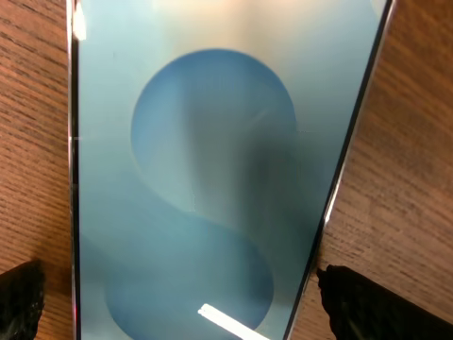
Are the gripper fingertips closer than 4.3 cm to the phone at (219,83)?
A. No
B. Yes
A
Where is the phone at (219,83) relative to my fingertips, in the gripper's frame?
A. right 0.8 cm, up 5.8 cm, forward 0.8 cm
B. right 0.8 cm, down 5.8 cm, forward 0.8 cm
A
